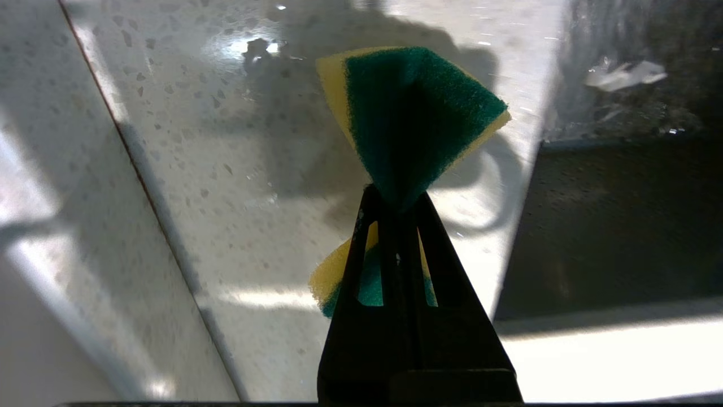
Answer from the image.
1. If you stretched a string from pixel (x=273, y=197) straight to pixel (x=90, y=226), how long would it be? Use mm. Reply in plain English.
Measured point to point, pixel (x=273, y=197) and pixel (x=90, y=226) are 61 mm apart.
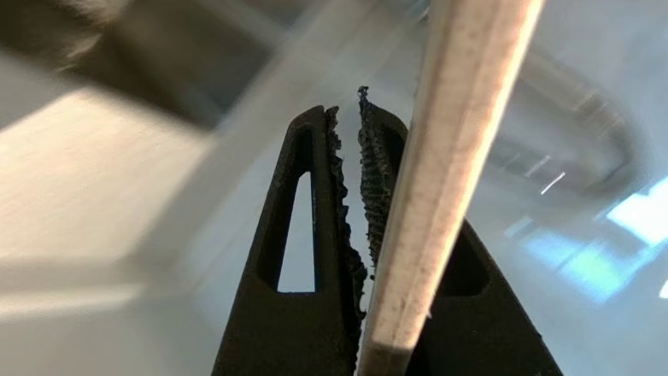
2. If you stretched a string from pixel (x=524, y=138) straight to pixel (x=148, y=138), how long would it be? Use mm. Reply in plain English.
Measured point to point, pixel (x=524, y=138) and pixel (x=148, y=138) are 377 mm apart.
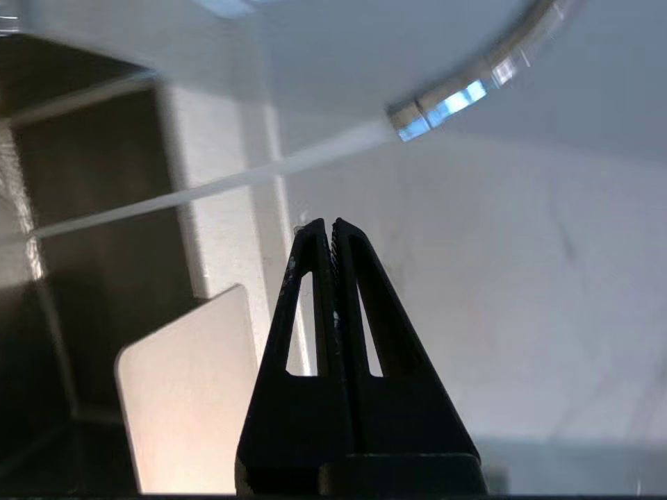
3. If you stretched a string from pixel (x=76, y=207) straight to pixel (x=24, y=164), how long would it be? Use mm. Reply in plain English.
Measured point to point, pixel (x=76, y=207) and pixel (x=24, y=164) are 80 mm apart.
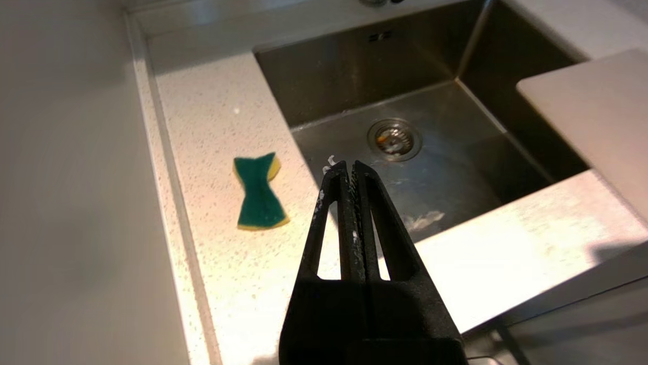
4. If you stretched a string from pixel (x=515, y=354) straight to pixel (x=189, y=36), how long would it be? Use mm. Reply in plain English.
Measured point to point, pixel (x=515, y=354) and pixel (x=189, y=36) are 1050 mm apart.
